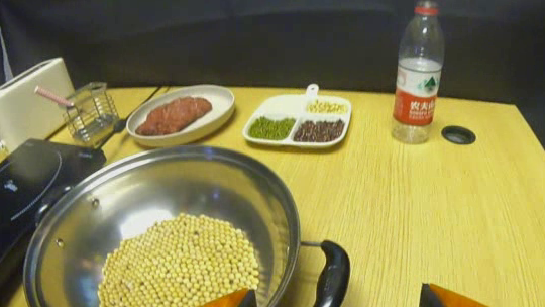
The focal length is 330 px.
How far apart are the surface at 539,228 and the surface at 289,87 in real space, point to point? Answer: 526 millimeters
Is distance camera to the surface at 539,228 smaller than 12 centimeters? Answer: no
